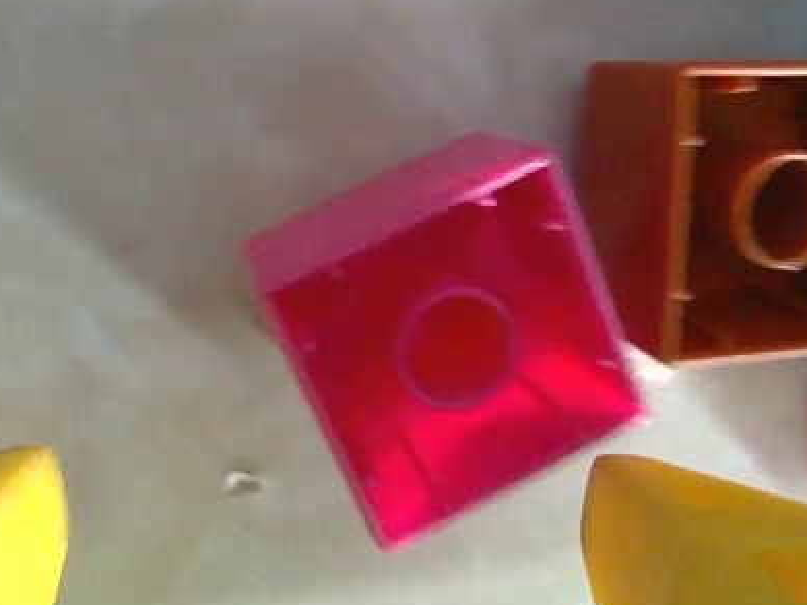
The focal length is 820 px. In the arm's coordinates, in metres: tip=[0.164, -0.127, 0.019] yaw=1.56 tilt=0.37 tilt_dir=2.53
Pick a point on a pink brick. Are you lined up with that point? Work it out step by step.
Pink brick: pixel (440, 308)
Going straight down, the gripper lands at: (307, 451)
Error right in the picture ≈ 0.013 m
Error up in the picture ≈ 0.022 m
Picture right, in the arm's axes = (cos(yaw), sin(yaw)) = (cos(1.56), sin(1.56)) = (0.011, 1.000)
Picture up, in the arm's axes = (-sin(yaw), cos(yaw)) = (-1.000, 0.011)
Move = error right × picture right + error up × picture up = 0.013 × (0.011, 1.000) + 0.022 × (-1.000, 0.011) = (-0.022, 0.013) m
Goal = tip + move = (0.164, -0.127) + (-0.022, 0.013) = (0.142, -0.114) m
Distance to move = √((-0.022)² + 0.013²) = 0.026 m
Lined up (within 0.02 m)? 0.026 ≥ 0.02, so no
